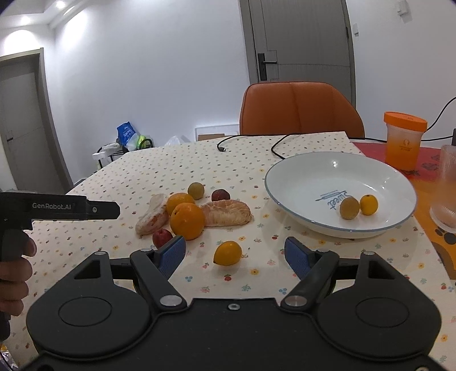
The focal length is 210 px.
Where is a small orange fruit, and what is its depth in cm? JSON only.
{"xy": [227, 252], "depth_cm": 19.1}
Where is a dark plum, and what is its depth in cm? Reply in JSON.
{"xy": [221, 195], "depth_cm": 28.3}
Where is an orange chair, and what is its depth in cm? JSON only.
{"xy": [299, 108], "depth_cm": 69.9}
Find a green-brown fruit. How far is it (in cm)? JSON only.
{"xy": [349, 208], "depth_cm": 21.6}
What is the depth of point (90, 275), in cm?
6.9
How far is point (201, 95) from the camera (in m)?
1.66
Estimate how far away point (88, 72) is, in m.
1.62
